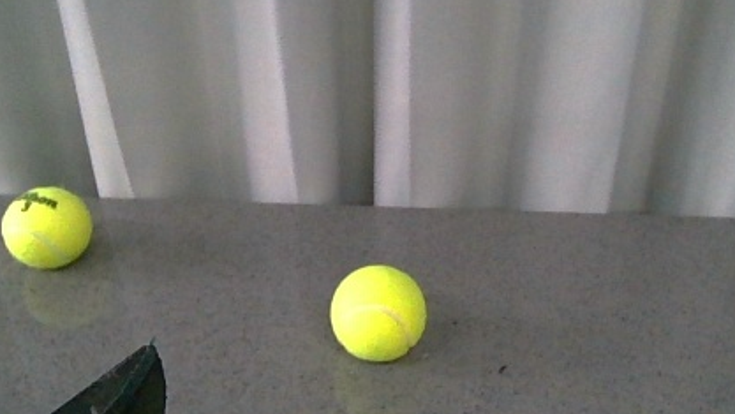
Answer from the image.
(1) Distance from the end of the fingers to the ball at (378, 310), please. Measure in millimetres.
Solution: 383 mm
